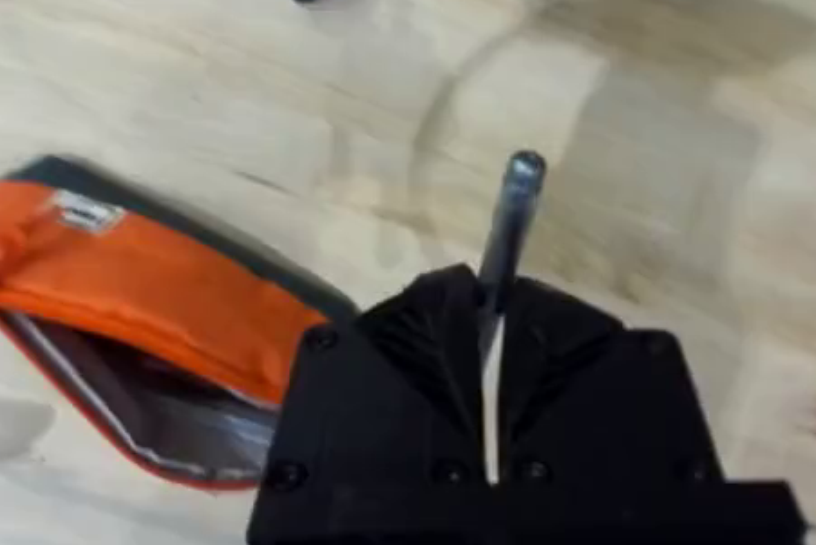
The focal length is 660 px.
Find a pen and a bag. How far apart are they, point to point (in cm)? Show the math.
Pen: at (512, 225), depth ~ 17.9 cm
Bag: at (118, 290), depth ~ 30.8 cm
Offset in the image plane ~ 18.0 cm
Depth offset = 30.8 - 17.9 = 12.9 cm
Straight-line distance = sqrt(offset in the image plane**2 + depth offset**2) = sqrt(18.0**2 + 12.9**2) = 22.1 cm
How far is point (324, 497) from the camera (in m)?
0.125
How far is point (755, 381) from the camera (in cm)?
39.6
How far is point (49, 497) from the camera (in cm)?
43.8
